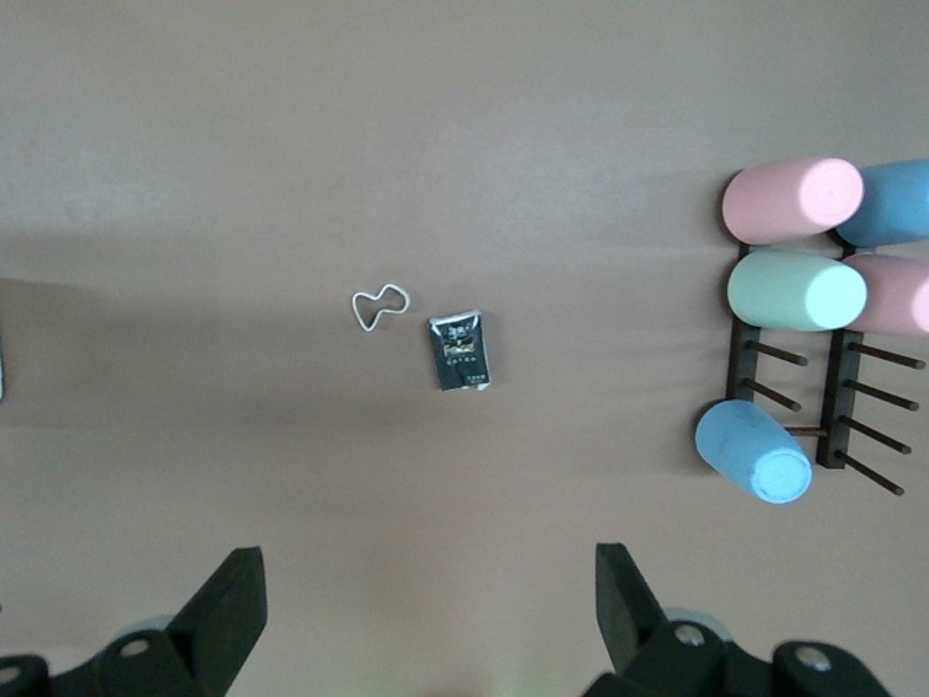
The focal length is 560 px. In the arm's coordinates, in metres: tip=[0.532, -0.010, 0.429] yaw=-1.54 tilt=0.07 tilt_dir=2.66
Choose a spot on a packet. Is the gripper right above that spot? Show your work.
Packet: pixel (465, 353)
Going straight down, the gripper lands at: (466, 340)
Gap right in the image ≈ -0.001 m
Gap up in the image ≈ -0.014 m
Image right, in the arm's axes = (cos(yaw), sin(yaw)) = (cos(-1.54), sin(-1.54)) = (0.031, -1.000)
Image up, in the arm's axes = (-sin(yaw), cos(yaw)) = (1.000, 0.031)
Move = gap right × image right + gap up × image up = -0.001 × (0.031, -1.000) + (-0.014) × (1.000, 0.031) = (-0.014, 0.001) m
New position = tip + move = (0.532, -0.010) + (-0.014, 0.001) = (0.518, -0.009) m
Length of the move = √((-0.014)² + 0.001²) = 0.014 m
Lined up (within 0.02 m)? 0.014 < 0.02, so yes
